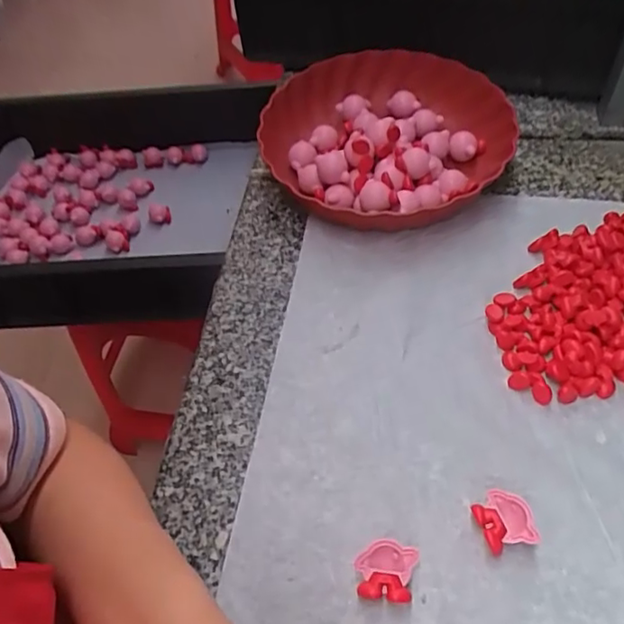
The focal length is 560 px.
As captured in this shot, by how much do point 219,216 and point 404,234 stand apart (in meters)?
0.500

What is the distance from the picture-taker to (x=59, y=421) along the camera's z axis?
338 mm

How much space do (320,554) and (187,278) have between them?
1.418 ft

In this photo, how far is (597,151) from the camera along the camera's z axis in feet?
1.901

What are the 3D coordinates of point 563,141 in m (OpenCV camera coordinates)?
(0.265, -0.180, 0.592)

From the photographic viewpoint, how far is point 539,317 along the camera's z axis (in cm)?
44.1

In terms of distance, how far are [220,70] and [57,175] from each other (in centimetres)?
128.9

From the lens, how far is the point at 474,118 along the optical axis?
0.596 m

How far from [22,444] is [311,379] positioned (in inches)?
8.18

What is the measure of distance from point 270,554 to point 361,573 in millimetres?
59

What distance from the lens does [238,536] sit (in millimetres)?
369

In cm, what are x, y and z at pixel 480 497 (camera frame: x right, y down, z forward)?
(11.1, 12.2, 37.0)

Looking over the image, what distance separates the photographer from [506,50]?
1.994ft

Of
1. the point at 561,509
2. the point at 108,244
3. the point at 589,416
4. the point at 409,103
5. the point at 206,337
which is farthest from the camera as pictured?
the point at 108,244

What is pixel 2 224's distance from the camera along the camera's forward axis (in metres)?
0.912

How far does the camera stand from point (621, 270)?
450 mm

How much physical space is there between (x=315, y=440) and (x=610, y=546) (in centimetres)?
19.7

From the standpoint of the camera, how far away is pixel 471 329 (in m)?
0.450

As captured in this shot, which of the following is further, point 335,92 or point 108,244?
point 108,244

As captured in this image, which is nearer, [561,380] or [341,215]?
[561,380]

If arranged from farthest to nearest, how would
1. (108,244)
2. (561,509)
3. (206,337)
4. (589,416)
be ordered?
(108,244), (206,337), (589,416), (561,509)

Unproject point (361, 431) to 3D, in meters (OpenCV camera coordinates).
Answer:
(0.035, 0.086, 0.403)

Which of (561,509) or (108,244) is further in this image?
(108,244)
